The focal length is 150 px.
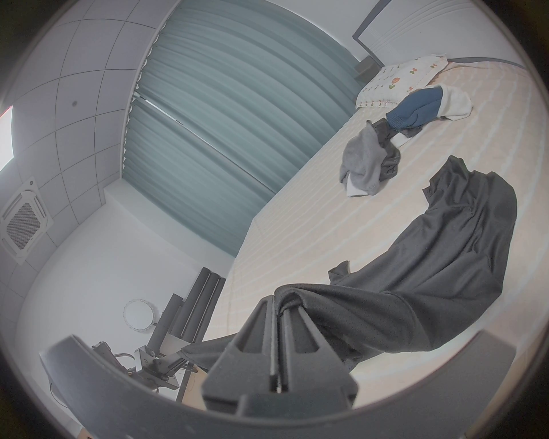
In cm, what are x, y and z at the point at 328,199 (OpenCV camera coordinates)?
(22.3, -8.3, 58.6)

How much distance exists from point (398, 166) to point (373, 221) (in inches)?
7.86

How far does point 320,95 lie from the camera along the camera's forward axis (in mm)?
1111

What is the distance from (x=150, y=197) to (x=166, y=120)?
1.484m

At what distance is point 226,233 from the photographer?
2403mm

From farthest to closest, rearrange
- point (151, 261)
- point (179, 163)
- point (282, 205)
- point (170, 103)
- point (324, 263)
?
point (151, 261), point (179, 163), point (170, 103), point (282, 205), point (324, 263)

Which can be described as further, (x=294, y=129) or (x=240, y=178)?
(x=240, y=178)

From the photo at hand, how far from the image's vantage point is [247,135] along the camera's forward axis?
145.1 centimetres

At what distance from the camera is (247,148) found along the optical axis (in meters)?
1.539

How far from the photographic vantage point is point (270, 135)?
1420 mm

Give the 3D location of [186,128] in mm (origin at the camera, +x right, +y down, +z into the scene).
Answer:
(-1060, -1109, 1447)

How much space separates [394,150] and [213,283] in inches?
107.45

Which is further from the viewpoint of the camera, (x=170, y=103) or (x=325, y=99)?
(x=170, y=103)

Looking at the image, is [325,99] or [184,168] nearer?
[325,99]

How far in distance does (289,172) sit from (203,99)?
129.0cm

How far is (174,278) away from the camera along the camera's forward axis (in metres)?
2.157

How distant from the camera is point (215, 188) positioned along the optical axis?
1.900m

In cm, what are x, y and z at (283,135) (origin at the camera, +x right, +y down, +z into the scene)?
(10.2, -87.2, 140.5)

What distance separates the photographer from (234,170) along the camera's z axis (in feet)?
5.620

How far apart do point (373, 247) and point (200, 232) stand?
271.1 centimetres

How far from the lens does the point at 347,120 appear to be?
119.8 cm

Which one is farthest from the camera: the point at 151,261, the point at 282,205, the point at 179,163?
the point at 151,261

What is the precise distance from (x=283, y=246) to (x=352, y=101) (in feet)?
5.221
